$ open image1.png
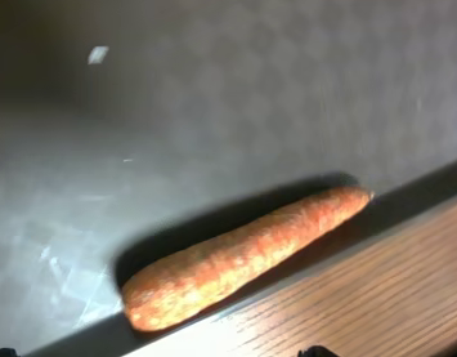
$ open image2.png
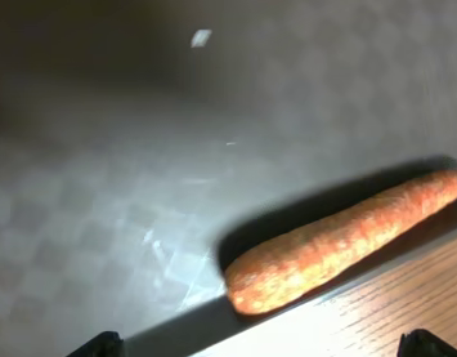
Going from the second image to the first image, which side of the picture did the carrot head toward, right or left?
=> left
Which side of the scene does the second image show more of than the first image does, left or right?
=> left
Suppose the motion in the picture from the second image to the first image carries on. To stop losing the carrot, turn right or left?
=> left
